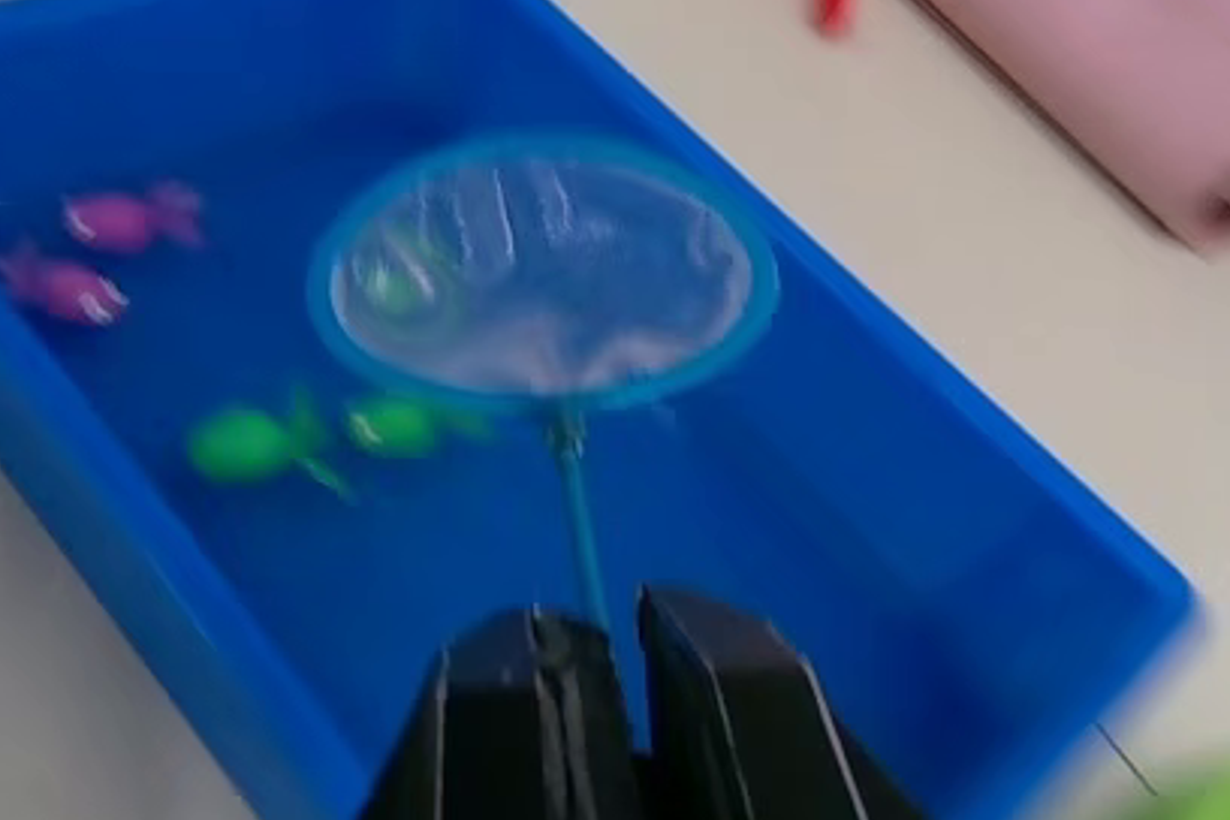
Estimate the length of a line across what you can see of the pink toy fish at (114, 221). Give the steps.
Actual size ≈ 3.5 cm
Edge pixels: (68, 227), (196, 212)
Apparent size = √((196 − 68)² + (227 − 212)²) = 129 px
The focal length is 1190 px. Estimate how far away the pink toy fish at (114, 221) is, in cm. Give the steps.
Distance from the camera = focal length × actual size ÷ apparent size = 1190 × 3.5 ÷ 129 = 32.3 cm
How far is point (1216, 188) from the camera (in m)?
0.472
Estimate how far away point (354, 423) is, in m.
0.296
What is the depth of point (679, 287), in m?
0.196
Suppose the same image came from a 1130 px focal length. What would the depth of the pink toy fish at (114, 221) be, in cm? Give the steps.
Distance from the camera = focal length × actual size ÷ apparent size = 1130 × 3.5 ÷ 129 = 30.7 cm
